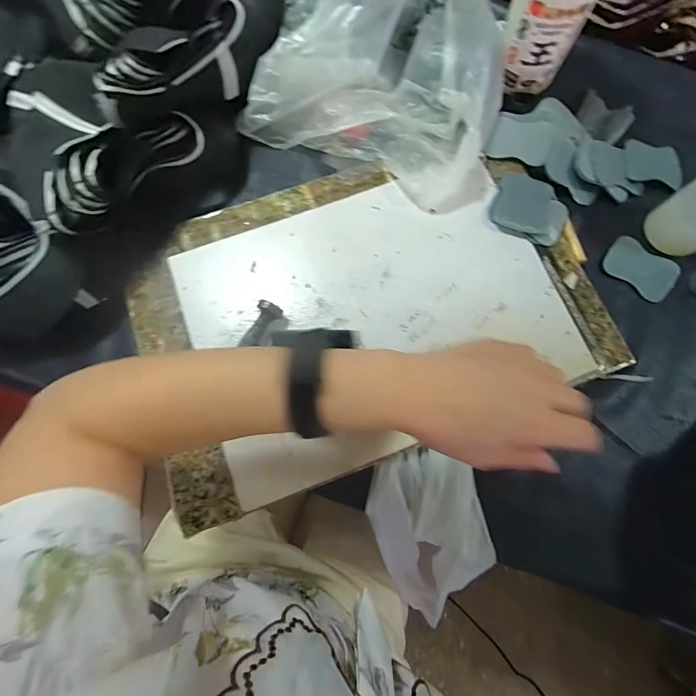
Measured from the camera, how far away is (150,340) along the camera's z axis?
1.319ft

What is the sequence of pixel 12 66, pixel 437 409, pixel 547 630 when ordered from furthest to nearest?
1. pixel 547 630
2. pixel 12 66
3. pixel 437 409

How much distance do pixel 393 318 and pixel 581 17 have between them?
1.201 feet

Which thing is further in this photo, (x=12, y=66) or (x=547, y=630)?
(x=547, y=630)

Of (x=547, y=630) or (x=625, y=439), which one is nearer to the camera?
(x=625, y=439)

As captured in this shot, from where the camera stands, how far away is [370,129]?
1.488ft

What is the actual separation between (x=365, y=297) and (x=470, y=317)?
0.385ft

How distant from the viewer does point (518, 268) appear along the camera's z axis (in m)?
0.42

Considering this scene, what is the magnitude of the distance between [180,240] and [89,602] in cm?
36.4

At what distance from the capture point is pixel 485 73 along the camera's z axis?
1.349 ft

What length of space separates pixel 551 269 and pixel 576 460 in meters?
0.21

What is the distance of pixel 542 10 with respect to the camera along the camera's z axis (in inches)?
14.96

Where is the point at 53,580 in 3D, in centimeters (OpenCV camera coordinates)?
(-12.7, 10.0, 16.1)

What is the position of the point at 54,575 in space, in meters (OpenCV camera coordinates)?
(-0.127, 0.098, 0.162)

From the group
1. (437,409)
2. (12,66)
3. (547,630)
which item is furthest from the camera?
(547,630)

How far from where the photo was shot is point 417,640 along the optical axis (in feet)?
3.16

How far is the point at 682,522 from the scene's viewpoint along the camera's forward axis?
0.36 meters

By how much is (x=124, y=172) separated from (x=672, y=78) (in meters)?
0.69

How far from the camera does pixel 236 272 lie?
16.48 inches

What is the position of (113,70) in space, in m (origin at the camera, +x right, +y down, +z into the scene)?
(-0.220, -0.260, 0.350)

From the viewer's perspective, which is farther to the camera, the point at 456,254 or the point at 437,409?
the point at 456,254

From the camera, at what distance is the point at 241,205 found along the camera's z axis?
44.7cm
